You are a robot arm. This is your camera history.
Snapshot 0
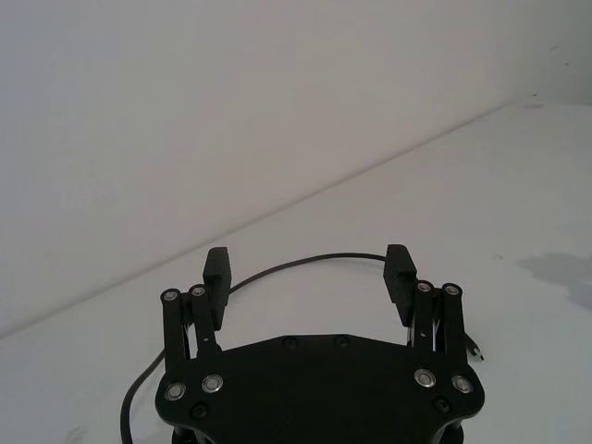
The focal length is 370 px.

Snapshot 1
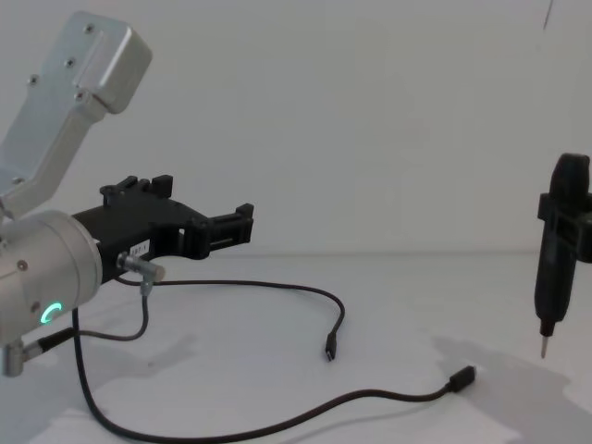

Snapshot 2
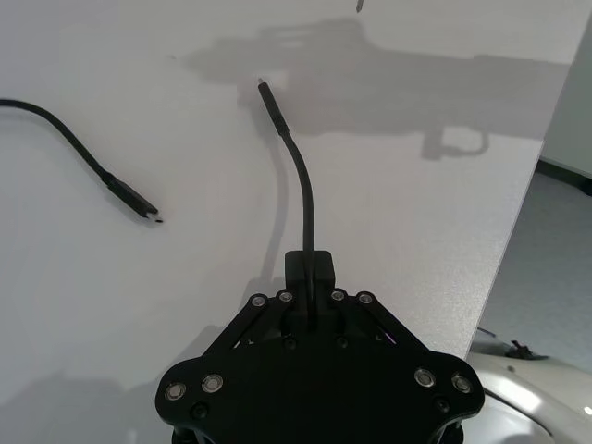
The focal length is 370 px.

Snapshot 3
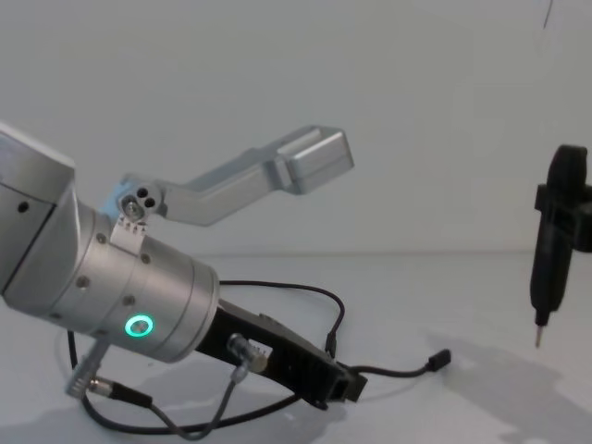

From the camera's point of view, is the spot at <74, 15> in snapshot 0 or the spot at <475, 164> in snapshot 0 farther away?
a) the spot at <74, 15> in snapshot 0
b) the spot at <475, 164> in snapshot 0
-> b
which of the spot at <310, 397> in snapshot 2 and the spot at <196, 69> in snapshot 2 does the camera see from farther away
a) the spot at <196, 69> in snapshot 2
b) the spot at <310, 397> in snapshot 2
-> a
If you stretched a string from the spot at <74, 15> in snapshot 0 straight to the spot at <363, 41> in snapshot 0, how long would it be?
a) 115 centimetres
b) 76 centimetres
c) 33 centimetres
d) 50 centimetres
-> c
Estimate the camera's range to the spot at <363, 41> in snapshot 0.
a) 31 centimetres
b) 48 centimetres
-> b
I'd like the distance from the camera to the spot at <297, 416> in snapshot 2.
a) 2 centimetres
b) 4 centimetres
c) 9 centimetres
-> c
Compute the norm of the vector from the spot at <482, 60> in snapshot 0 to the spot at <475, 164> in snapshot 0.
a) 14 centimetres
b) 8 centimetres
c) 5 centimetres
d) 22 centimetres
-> d
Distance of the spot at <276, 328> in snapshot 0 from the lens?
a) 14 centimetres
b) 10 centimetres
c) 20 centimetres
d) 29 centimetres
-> d
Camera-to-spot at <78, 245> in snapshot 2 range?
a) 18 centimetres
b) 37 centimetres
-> a
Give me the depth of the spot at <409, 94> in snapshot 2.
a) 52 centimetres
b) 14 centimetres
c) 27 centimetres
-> c
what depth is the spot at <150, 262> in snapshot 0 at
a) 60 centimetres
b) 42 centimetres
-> b
